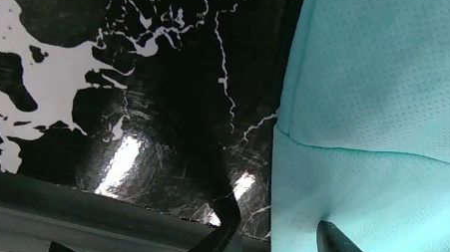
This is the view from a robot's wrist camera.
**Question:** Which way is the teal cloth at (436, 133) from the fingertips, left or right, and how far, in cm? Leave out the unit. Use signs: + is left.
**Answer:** -5.2

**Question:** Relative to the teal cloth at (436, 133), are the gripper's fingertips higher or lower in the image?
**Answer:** lower

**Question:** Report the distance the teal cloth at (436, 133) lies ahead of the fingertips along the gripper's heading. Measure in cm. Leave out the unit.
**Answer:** 1.2

